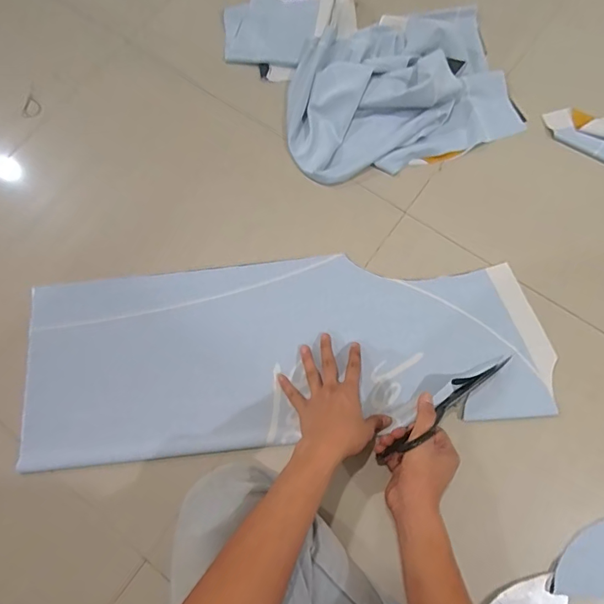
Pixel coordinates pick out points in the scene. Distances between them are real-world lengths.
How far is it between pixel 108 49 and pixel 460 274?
72.8 cm

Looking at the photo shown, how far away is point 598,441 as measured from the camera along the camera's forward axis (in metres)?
0.55

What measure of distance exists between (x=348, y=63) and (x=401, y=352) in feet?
1.63

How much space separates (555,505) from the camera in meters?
0.54

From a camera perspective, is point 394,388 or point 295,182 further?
point 295,182

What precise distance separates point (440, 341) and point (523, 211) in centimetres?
24.9

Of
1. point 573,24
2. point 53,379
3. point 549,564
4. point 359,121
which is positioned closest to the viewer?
point 549,564

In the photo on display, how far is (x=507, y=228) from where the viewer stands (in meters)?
0.66

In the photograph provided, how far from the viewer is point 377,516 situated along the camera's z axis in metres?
0.55

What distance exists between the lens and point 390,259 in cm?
65.6

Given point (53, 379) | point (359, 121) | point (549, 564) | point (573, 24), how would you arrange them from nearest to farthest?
1. point (549, 564)
2. point (53, 379)
3. point (359, 121)
4. point (573, 24)

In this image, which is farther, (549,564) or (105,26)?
(105,26)

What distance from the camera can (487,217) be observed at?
66.7 centimetres

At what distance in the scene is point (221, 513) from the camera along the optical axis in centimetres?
44.1

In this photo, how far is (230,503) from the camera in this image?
1.466 ft

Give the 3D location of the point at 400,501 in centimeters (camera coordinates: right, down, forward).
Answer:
(10.8, 21.8, 47.5)

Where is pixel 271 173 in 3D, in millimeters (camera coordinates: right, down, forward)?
(-48, -204, 690)

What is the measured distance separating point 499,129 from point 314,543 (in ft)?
2.23

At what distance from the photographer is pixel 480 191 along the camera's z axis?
68.3 cm

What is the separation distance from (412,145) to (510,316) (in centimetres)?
31.3

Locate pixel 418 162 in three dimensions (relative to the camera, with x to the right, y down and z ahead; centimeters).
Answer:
(18.9, -22.6, 70.6)

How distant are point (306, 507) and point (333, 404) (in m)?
0.12

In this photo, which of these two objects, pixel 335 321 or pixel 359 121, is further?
pixel 359 121
